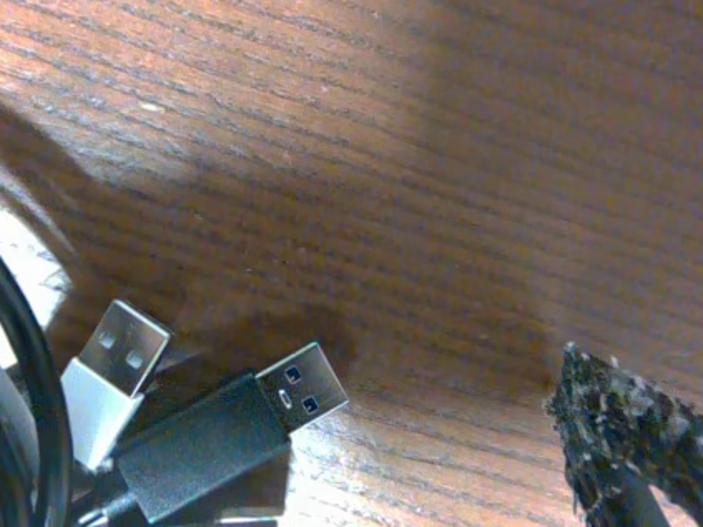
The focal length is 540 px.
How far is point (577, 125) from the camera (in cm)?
9.1
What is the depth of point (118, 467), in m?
0.094
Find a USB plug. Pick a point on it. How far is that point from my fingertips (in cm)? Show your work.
Where the fingertips would meet: at (289, 423), depth ~ 9.5 cm
USB plug: at (108, 371), depth ~ 9.3 cm
Ahead = object depth - fingertip depth = 9.3 - 9.5 = -0.2 cm
Right of the fingertips ~ -3.1 cm
Down from the fingertips ~ -1.0 cm
Straight-line distance = sqrt(ahead**2 + right**2 + down**2) = sqrt((-0.2)**2 + (-3.1)**2 + (-1.0)**2) = 3.3 cm
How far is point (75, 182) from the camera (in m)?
0.092
